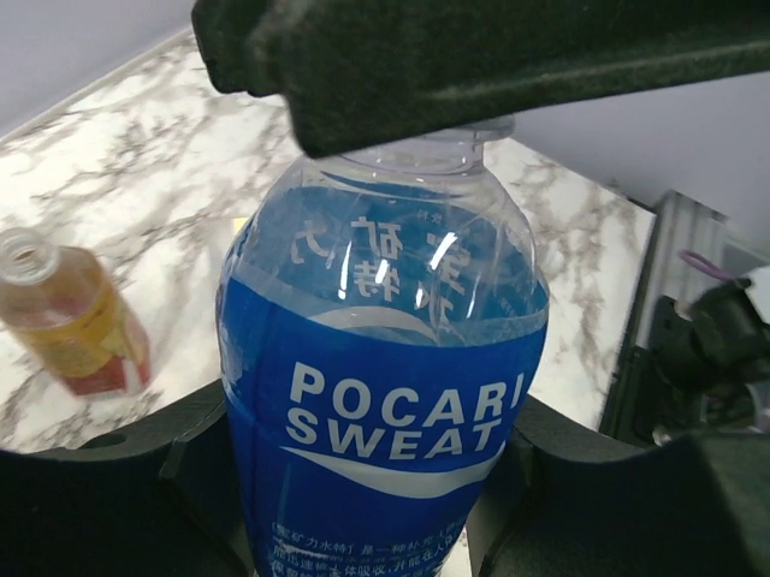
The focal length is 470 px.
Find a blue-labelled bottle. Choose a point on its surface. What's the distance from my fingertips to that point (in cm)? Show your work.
Where the fingertips would meet: pixel (367, 354), depth ≈ 14.9 cm
Blue-labelled bottle: pixel (383, 295), depth ≈ 6.4 cm
Ahead = object depth - fingertip depth = 6.4 - 14.9 = -8.5 cm
Right of the fingertips ≈ 0.6 cm
Down from the fingertips ≈ -1.9 cm
Distance = √(ahead² + right² + down²) = √((-8.5)² + 0.6² + (-1.9)²) = 8.7 cm
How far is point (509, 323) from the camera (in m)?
0.070
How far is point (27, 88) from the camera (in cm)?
53.2
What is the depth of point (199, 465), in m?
0.077
